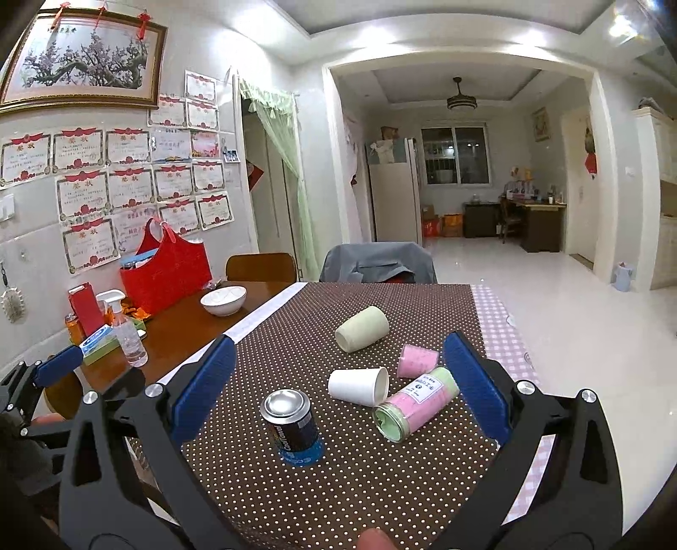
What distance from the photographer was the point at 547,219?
116.85 inches

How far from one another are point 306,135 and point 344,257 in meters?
1.857

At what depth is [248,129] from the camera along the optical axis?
234.6cm

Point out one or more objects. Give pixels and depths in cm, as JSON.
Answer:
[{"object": "can", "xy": [292, 427], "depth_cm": 26.6}]

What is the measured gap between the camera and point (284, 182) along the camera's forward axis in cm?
258.3

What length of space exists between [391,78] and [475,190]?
276.1 cm

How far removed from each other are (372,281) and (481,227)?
13.416 ft

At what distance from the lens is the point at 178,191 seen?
119.4 cm

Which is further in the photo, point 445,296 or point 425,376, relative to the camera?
point 445,296

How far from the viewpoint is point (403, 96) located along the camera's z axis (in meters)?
3.904

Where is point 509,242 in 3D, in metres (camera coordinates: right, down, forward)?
(2.978, -0.367, 3.862)

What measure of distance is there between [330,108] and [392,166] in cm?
171.4

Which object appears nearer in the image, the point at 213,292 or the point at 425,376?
the point at 425,376

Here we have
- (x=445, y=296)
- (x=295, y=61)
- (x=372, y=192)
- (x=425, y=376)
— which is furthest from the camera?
(x=372, y=192)

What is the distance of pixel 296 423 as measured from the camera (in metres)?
0.268

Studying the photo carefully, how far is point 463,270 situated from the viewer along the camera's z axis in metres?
2.984

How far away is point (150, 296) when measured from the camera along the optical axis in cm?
85.7

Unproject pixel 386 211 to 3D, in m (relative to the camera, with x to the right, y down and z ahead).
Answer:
(0.748, -0.818, 4.054)
